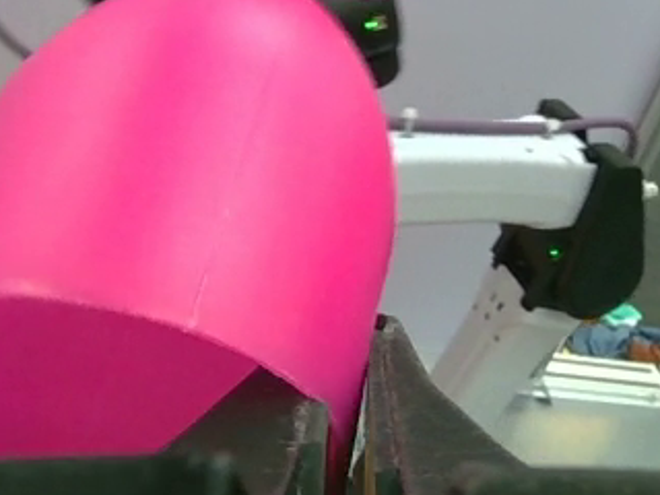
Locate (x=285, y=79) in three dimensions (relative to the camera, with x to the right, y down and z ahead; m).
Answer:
(-0.007, -0.027, 0.128)

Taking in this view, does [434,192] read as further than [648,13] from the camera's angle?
No

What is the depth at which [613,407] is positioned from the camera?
3.404 feet

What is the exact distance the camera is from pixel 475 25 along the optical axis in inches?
30.51

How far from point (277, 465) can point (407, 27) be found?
2.410 feet

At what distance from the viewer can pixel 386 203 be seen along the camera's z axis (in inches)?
5.37

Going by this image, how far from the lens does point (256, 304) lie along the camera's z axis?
9.7 centimetres

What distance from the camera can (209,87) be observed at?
118 mm

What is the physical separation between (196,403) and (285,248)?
0.024m

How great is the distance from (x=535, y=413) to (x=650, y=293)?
7.575ft

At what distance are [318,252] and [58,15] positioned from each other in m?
0.703

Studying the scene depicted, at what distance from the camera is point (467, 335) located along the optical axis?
59.3 cm

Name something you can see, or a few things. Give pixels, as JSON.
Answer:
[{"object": "pink wine glass", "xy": [151, 234]}]

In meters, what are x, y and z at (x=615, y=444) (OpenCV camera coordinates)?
(0.349, 0.240, 0.980)

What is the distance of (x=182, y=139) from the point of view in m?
0.109

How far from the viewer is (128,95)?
0.113m

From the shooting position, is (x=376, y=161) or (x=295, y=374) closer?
(x=295, y=374)

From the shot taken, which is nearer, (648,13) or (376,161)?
(376,161)
